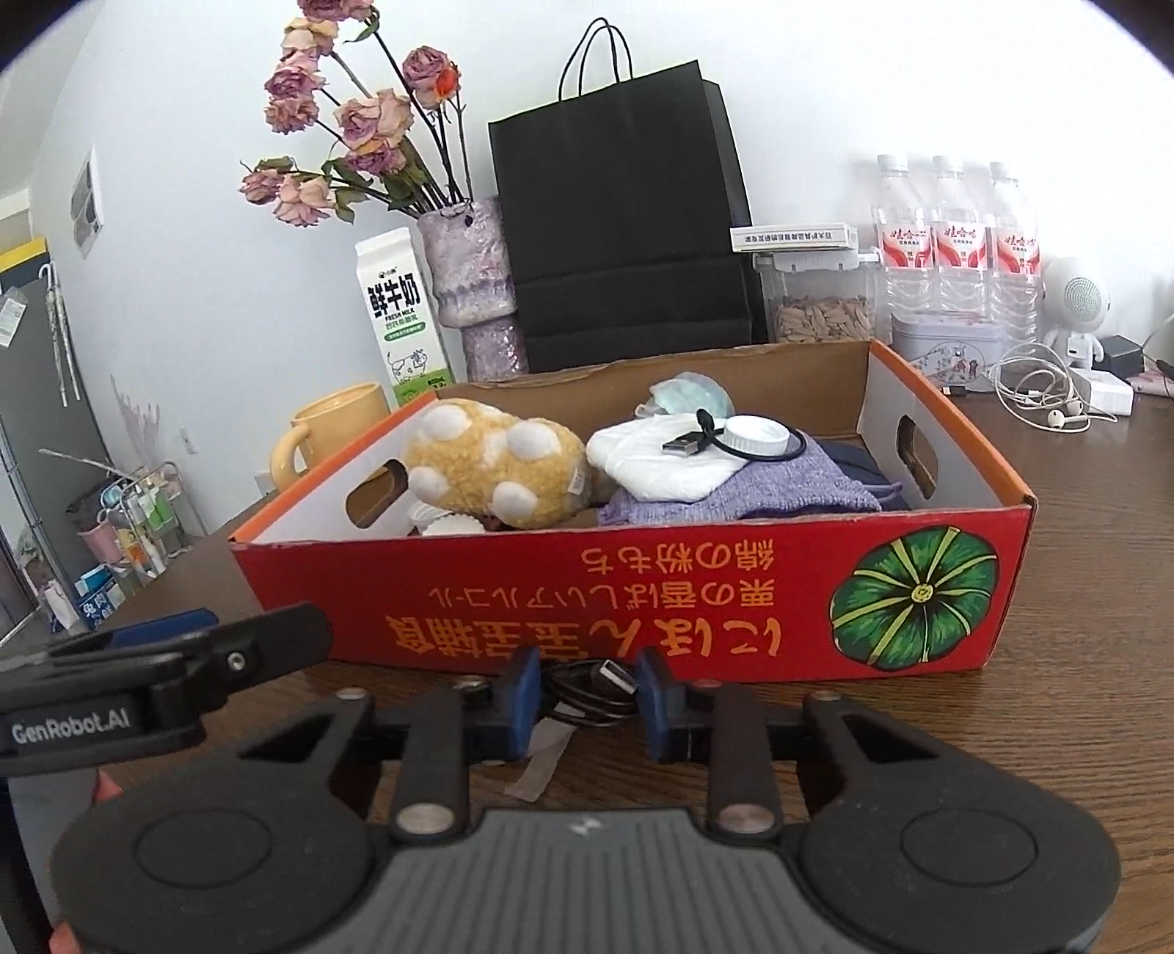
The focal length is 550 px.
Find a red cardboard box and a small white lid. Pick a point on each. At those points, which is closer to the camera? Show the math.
Red cardboard box: at (874, 594), depth ≈ 15.3 cm
Small white lid: at (752, 435), depth ≈ 22.8 cm
Depths: 15.3 < 22.8
Closer to the camera: red cardboard box
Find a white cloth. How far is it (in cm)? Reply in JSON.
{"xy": [629, 452], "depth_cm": 23.1}
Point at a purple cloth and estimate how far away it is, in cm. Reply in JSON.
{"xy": [805, 485], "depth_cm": 18.3}
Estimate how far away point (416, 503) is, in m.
0.352
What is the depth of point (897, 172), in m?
0.393
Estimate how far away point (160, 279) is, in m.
1.016
